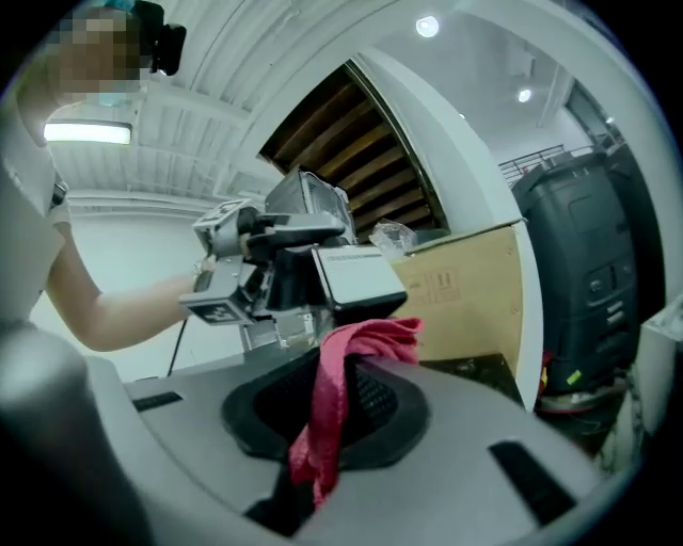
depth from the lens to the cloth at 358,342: 100 mm.
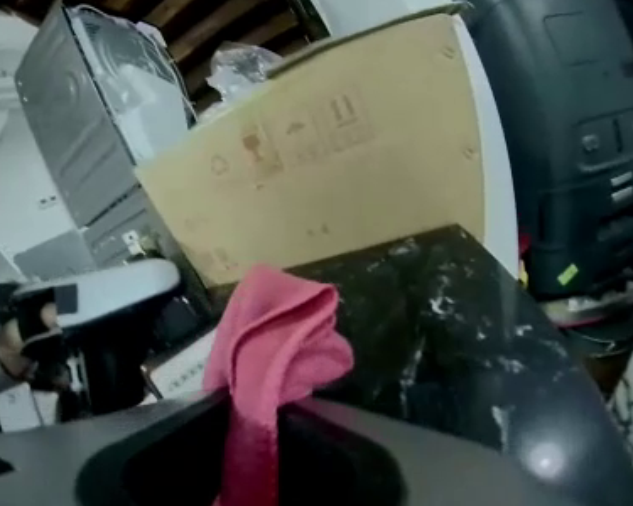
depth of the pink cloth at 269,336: 100 mm.
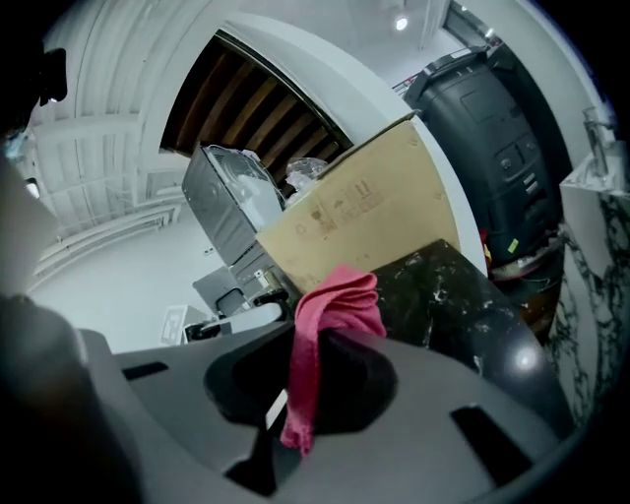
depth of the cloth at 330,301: 103 mm.
